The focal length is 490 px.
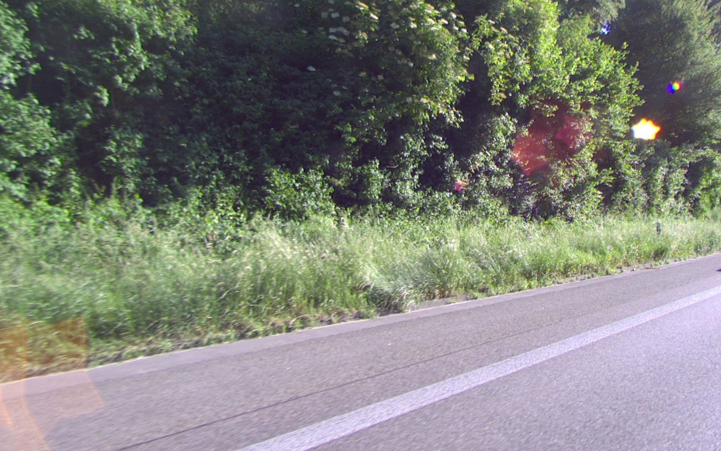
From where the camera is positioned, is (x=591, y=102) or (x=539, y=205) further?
(x=591, y=102)

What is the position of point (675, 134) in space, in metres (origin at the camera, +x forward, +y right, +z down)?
(34.91, 22.89, -6.30)

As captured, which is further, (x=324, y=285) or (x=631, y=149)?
(x=631, y=149)

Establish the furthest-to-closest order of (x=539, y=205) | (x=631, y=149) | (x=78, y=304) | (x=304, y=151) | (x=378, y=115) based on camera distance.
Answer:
(x=631, y=149)
(x=539, y=205)
(x=378, y=115)
(x=304, y=151)
(x=78, y=304)

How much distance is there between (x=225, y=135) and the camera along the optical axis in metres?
11.1

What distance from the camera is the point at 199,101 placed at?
12.3 m

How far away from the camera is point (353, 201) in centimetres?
1363

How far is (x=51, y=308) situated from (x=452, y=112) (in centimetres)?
1102

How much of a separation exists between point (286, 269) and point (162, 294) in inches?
67.0

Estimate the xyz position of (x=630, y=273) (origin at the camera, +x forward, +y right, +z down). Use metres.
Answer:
(13.17, 7.31, 1.24)

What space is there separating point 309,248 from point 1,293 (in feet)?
13.9

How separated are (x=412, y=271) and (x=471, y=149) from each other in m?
8.16

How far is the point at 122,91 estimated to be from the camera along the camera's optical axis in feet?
30.9

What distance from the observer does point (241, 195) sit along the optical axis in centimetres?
1093

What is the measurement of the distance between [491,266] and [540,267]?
6.26 ft

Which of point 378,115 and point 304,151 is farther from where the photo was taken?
point 378,115

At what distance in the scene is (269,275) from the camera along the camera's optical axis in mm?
6890

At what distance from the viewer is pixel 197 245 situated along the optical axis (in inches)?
337

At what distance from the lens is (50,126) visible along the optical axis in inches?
334

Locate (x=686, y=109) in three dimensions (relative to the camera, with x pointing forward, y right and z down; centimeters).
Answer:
(3145, 2137, -734)

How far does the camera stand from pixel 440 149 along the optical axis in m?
15.7

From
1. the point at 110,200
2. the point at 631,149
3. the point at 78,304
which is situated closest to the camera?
the point at 78,304

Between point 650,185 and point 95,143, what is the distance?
2772 centimetres
